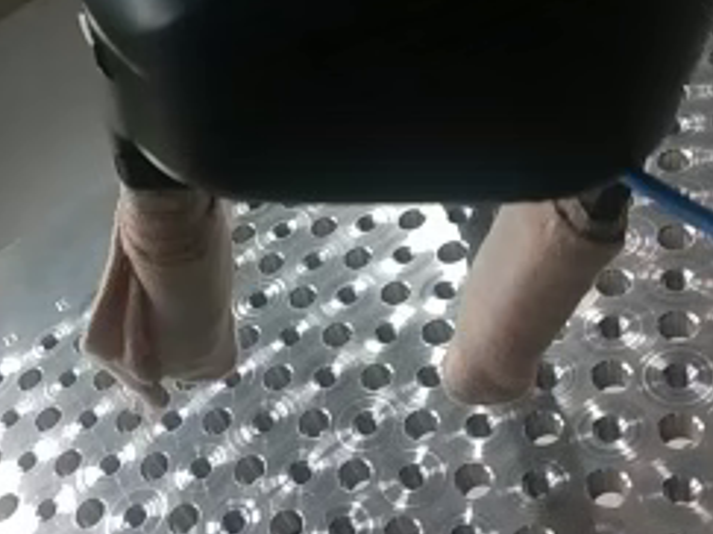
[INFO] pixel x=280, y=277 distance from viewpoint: 266 mm
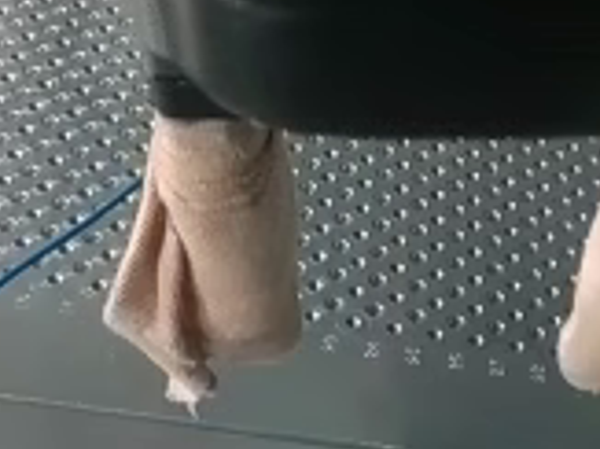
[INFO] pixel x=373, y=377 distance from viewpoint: 508 mm
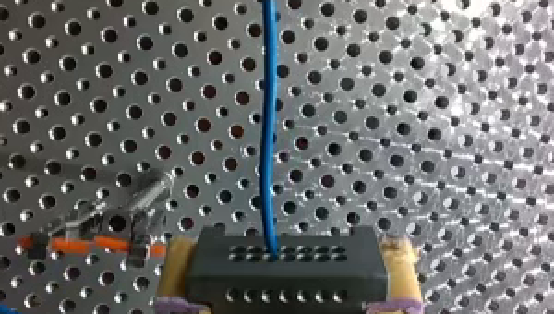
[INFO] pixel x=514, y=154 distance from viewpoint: 341 mm
